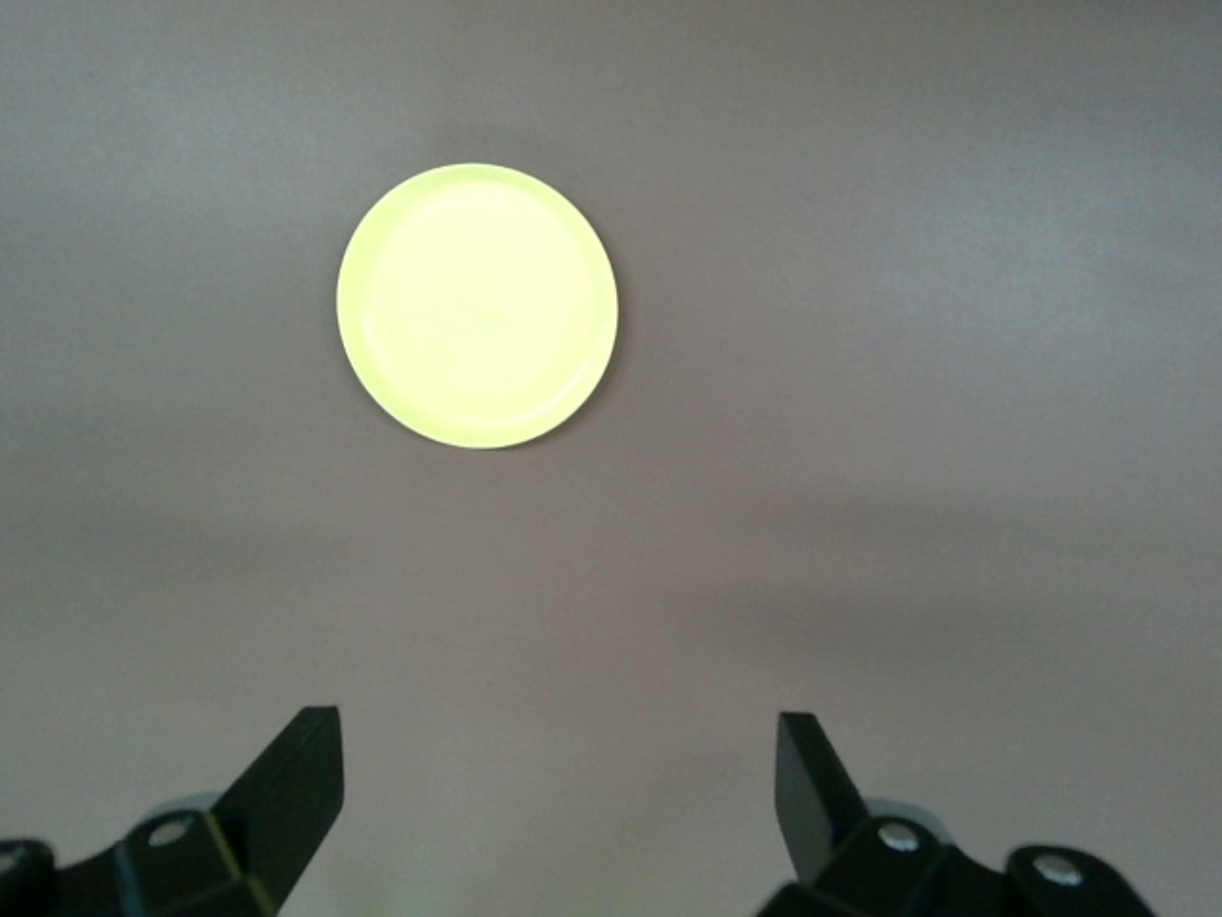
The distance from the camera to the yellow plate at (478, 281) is 49.8 centimetres.
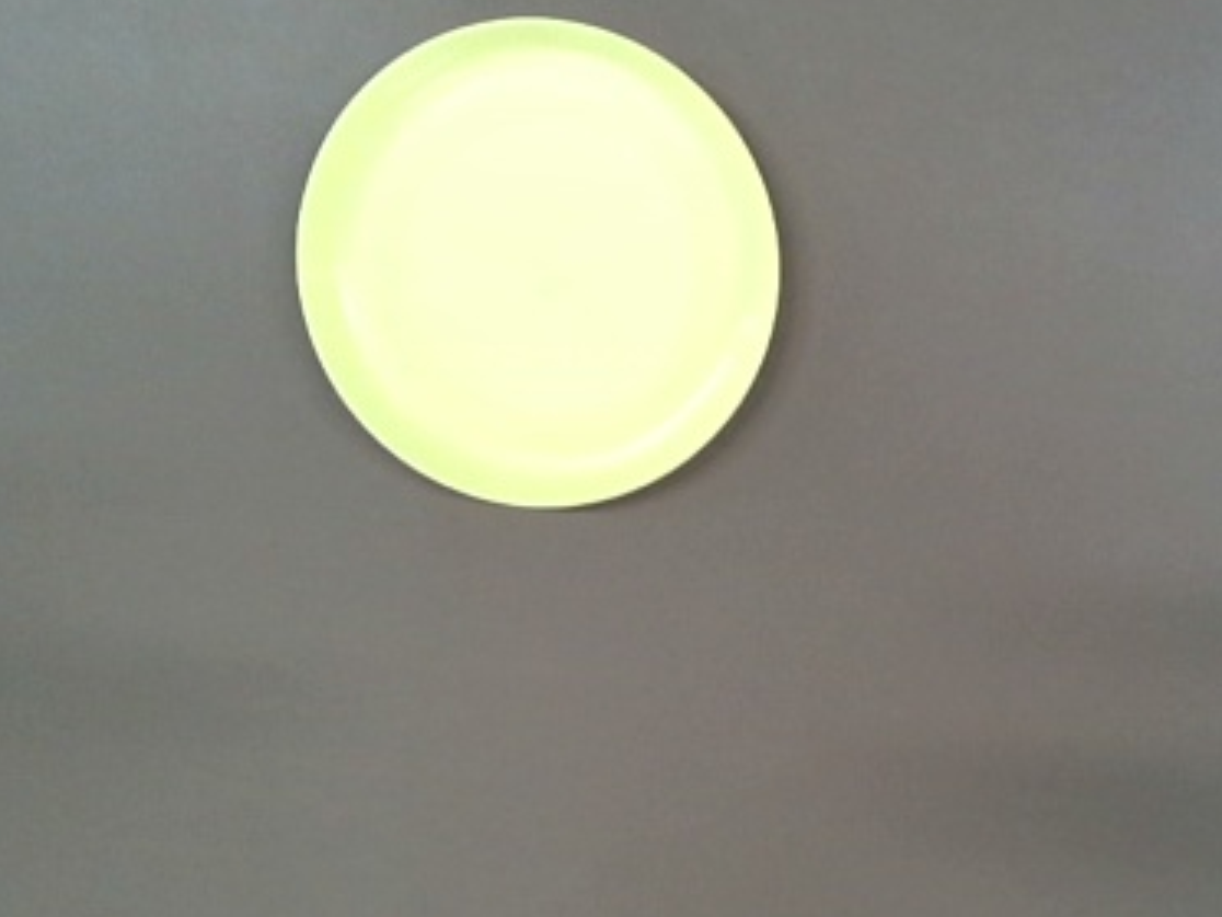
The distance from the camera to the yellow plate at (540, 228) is 49.8 centimetres.
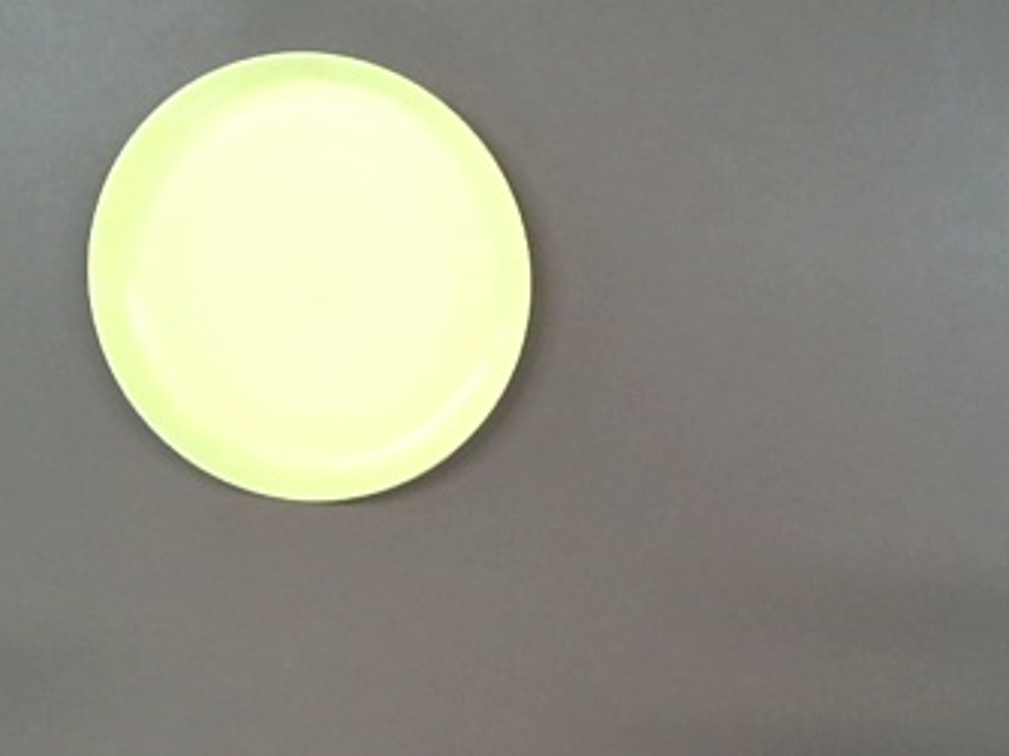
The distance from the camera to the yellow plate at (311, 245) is 49.8 centimetres.
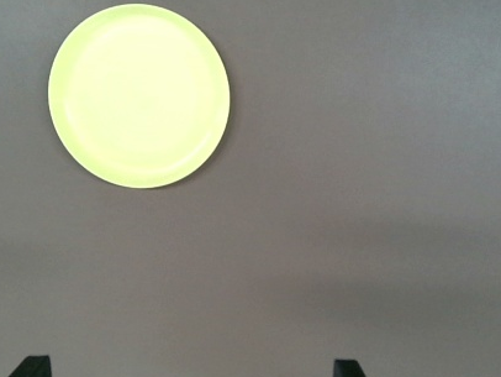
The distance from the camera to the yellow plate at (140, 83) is 49.8 centimetres.
